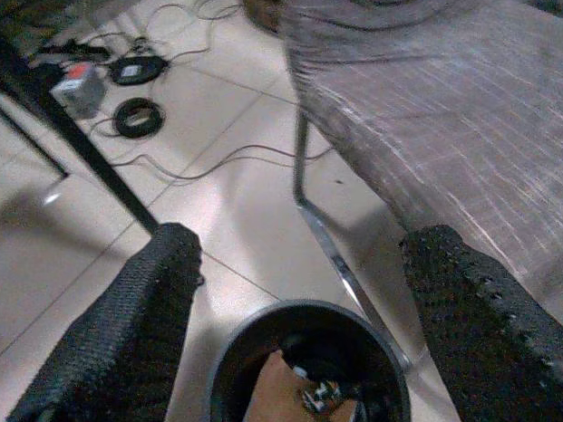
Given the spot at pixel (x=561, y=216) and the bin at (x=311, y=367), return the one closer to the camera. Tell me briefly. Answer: The spot at pixel (x=561, y=216) is nearer.
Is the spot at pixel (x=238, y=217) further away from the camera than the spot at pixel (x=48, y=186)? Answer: no
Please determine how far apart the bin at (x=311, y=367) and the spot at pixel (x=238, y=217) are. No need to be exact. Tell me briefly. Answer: Close to 388 mm.
